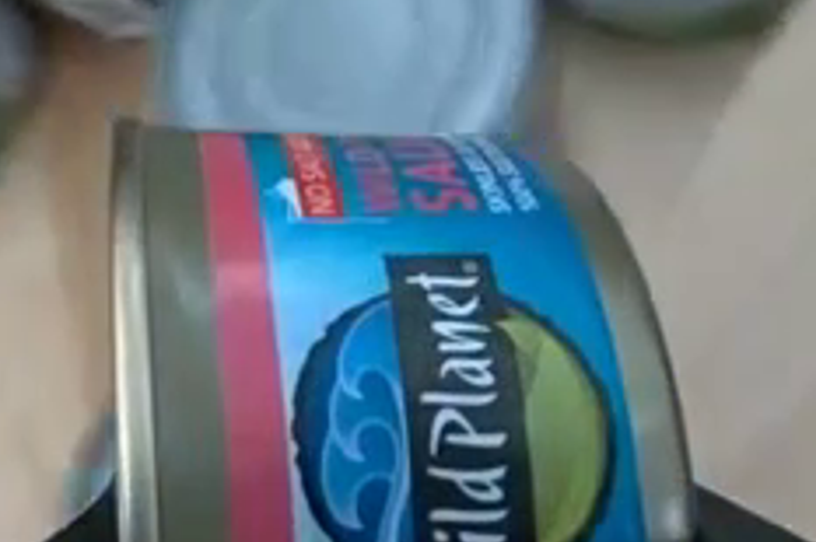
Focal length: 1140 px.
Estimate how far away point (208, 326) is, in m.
0.087
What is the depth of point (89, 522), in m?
0.093
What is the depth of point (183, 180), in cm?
9.6
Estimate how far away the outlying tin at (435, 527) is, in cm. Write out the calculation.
True span ≈ 4.4 cm
Opposite edges: (123, 534), (687, 522)
Span in pixels = √((687 - 123)² + (534 - 522)²) = 564 px
Depth = focal length × true span / span in pixels = 1140 × 4.4 / 564 = 8.9 cm
